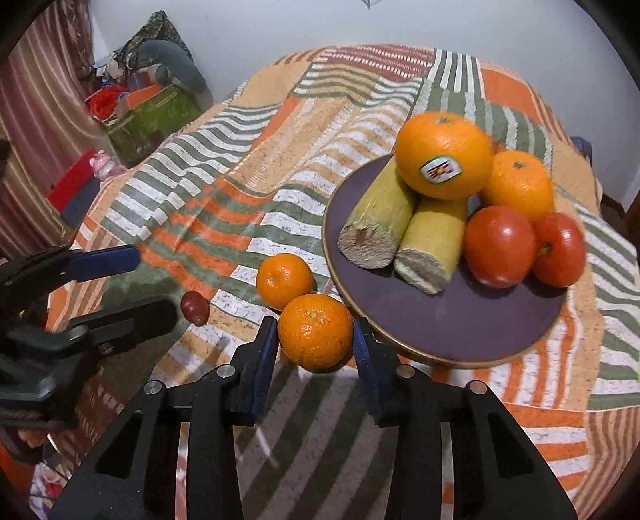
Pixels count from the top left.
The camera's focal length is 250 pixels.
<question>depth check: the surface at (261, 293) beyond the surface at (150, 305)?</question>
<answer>yep</answer>
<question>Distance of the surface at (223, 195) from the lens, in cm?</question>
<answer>22.7 centimetres</answer>
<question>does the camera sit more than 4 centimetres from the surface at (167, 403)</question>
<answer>yep</answer>
